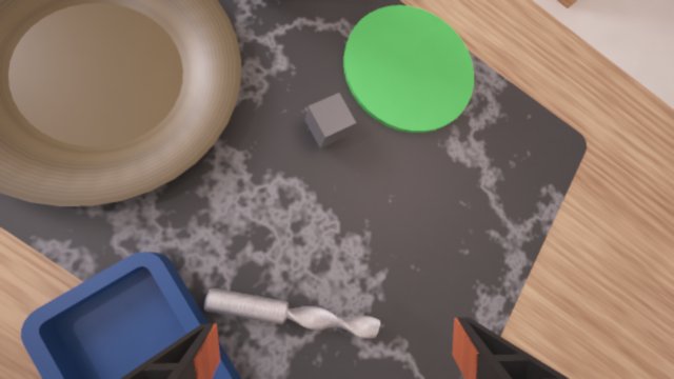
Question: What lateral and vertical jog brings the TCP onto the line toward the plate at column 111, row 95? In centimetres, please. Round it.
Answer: 13 cm left and 7 cm up

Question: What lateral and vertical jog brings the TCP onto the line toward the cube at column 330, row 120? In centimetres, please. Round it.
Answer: 0 cm left and 6 cm up

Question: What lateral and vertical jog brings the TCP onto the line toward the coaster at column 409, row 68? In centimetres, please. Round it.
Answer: 5 cm right and 9 cm up

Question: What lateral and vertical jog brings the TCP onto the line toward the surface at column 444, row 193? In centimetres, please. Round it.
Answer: 8 cm right and 1 cm up

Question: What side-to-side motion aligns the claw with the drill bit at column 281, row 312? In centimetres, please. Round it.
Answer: 3 cm left

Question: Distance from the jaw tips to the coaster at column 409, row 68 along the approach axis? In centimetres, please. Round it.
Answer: 18 cm

